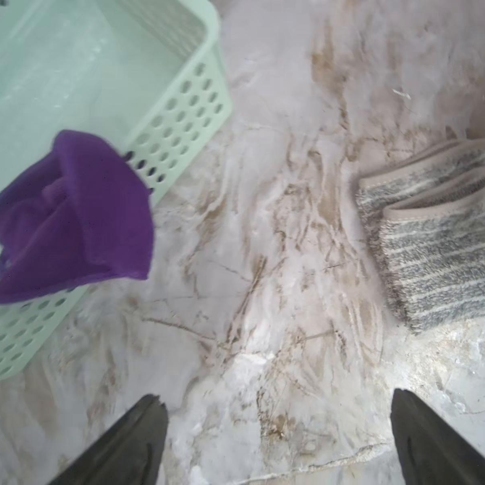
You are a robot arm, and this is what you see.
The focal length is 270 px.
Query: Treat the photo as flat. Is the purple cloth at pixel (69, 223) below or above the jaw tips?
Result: above
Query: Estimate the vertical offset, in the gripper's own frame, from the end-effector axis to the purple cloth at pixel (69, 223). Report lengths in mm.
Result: up 24
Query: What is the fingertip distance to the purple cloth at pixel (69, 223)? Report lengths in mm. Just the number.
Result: 169
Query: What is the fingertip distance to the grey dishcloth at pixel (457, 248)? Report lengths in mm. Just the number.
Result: 181
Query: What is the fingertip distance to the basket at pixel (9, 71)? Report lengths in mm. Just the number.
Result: 389
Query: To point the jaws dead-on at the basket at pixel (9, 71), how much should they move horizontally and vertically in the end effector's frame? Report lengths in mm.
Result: left 270, then up 114
